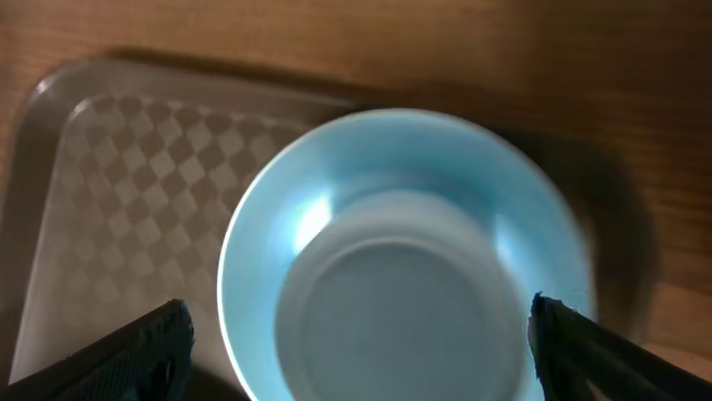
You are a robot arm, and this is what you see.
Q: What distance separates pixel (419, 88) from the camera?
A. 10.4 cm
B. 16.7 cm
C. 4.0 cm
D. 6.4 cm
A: B
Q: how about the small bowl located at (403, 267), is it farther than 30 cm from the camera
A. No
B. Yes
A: A
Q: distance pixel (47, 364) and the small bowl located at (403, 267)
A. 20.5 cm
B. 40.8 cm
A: A
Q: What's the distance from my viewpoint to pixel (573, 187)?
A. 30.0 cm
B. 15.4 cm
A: B
